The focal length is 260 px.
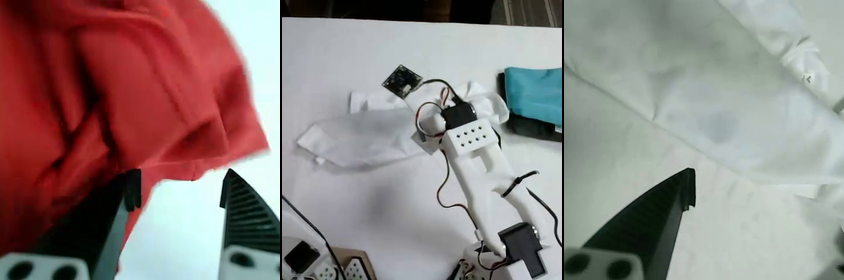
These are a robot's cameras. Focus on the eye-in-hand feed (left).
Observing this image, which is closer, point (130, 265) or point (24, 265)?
point (24, 265)

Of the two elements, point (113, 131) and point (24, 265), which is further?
point (113, 131)

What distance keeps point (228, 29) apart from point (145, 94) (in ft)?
0.18

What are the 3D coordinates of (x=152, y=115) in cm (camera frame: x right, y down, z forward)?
(0.5, -1.1, 11.6)

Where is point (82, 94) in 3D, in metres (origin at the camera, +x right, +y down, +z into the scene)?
(-0.025, -0.020, 0.117)

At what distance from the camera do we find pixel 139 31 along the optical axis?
107mm

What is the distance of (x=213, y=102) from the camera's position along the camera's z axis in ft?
0.39

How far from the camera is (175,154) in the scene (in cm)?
13.1

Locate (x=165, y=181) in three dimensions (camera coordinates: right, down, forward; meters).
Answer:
(0.015, 0.025, 0.159)

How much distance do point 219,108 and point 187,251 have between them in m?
0.10

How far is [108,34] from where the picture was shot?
0.350ft

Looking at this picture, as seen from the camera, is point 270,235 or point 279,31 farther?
point 279,31

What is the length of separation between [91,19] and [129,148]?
54mm

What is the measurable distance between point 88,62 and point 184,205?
10.4 cm

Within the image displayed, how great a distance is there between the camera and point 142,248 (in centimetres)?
17.9

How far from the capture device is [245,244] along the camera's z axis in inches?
3.19

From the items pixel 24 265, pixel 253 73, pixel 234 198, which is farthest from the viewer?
pixel 253 73

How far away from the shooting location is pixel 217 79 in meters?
0.12

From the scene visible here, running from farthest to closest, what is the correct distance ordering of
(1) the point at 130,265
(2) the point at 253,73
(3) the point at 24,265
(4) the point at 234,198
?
(1) the point at 130,265
(2) the point at 253,73
(4) the point at 234,198
(3) the point at 24,265

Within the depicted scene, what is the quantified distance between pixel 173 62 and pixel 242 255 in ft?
0.26

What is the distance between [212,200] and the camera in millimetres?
162

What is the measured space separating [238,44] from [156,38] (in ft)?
0.15

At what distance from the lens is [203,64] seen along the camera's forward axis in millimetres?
119
